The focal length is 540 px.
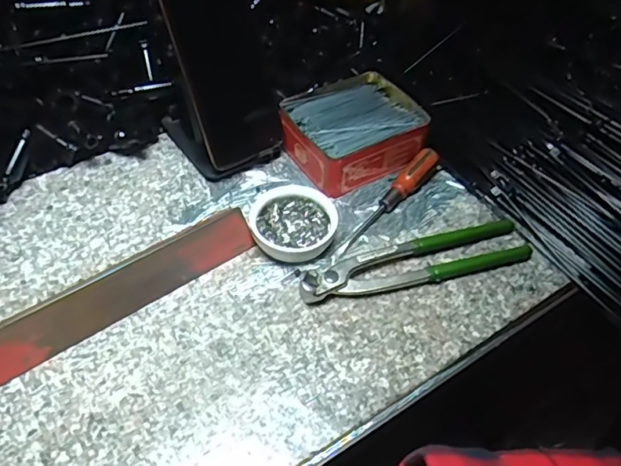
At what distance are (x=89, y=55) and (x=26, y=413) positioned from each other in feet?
1.08

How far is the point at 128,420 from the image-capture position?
357 millimetres

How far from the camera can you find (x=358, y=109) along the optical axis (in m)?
0.54

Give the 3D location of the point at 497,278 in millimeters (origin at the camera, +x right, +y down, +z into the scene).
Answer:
(157, 38, 451)

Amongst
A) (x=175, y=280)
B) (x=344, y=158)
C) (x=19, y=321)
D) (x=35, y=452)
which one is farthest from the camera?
(x=344, y=158)

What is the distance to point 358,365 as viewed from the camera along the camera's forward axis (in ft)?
1.28

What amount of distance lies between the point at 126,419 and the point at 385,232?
10.06 inches

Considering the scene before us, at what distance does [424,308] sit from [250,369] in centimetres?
14.5

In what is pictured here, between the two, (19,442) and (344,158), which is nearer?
(19,442)

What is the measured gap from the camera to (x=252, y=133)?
0.51 meters

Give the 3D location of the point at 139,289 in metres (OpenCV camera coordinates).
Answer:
(-0.132, 0.043, 0.414)

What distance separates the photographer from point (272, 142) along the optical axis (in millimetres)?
515

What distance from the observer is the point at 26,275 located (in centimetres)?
43.1

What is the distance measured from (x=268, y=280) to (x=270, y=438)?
128 millimetres

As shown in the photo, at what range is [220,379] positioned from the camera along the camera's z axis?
0.38m

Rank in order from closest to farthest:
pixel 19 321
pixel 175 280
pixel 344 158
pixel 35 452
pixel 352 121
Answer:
pixel 35 452
pixel 19 321
pixel 175 280
pixel 344 158
pixel 352 121

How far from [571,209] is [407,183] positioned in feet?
0.50

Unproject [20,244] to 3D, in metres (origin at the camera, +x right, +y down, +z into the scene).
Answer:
(-0.244, 0.010, 0.452)

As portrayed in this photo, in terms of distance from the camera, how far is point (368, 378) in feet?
1.26

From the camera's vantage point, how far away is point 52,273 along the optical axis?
0.43m

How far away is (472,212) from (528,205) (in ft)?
0.17

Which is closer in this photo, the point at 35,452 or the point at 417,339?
the point at 35,452

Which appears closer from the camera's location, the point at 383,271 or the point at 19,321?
the point at 19,321
